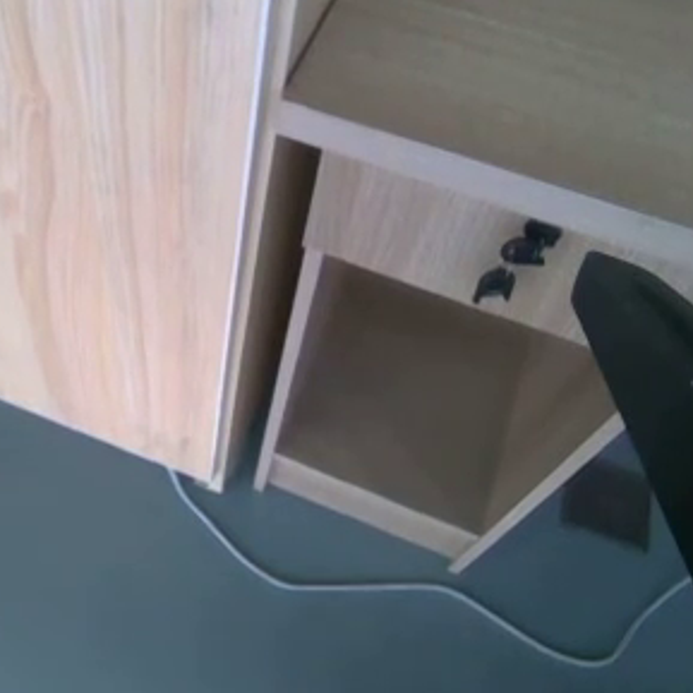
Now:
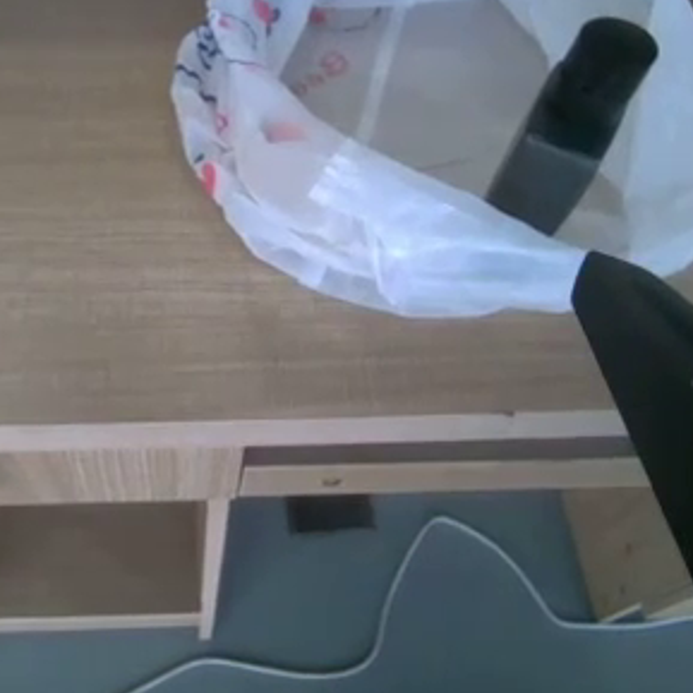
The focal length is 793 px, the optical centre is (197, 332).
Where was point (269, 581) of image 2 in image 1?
[528, 552]
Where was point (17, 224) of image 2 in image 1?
[642, 77]
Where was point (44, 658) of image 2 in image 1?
[307, 525]
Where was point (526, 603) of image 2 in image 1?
out of view
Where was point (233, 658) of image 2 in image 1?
[477, 600]
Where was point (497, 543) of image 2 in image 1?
out of view
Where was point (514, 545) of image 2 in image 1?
out of view
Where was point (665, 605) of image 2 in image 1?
out of view
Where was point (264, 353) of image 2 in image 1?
out of view
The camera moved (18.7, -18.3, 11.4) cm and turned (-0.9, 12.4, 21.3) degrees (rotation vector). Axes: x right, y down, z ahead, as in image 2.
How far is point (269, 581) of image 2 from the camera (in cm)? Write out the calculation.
Match in image 1: (528, 552)
Lens distortion: small
Corrected for the turn = (528, 552) rotated by (0.9, -12.4, -21.3) degrees = (393, 429)
Parallax in y = 429 − 581 = -152 px
Pixels from centre = 429 − 332 = 97 px
Depth = (focal length × move down − pixels from centre × move ahead) ÷ parallax = (793 × (-18.3) − 97 × 11.4) ÷ (-152) = (-14511.9 − 1105.8) ÷ (-152) = -15617.7 ÷ (-152) = 102.7 cm
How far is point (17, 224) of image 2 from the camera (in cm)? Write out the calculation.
Match in image 1: (642, 77)
Lens distortion: small
Corrected for the turn = (642, 77) rotated by (0.9, -12.4, -21.3) degrees = (331, -21)
Parallax in x = 331 − 17 = 314 px
Pixels from centre = 331 − 197 = 134 px
Depth = (focal length × move right − pixels from centre × move ahead) ÷ parallax = (793 × 18.7 − 134 × 11.4) ÷ 314 = (14829.1 − 1527.6) ÷ 314 = 13301.5 ÷ 314 = 42.4 cm
